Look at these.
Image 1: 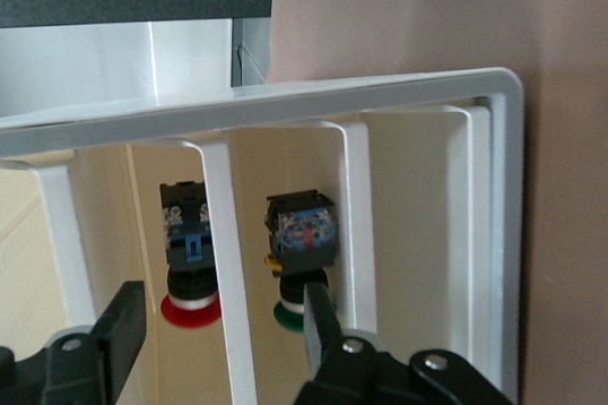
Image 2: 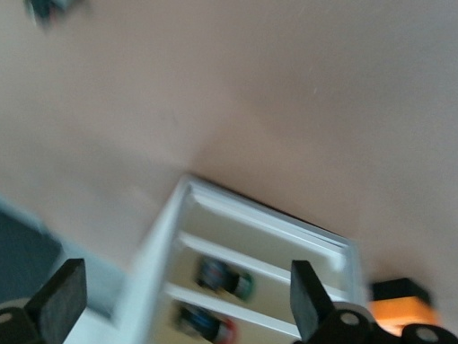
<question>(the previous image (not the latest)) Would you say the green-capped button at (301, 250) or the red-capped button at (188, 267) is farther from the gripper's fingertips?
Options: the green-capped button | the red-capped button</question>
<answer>the green-capped button</answer>
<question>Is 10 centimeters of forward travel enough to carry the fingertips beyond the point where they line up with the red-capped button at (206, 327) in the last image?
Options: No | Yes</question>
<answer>No</answer>
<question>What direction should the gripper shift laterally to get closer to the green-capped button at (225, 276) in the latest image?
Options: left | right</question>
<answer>right</answer>
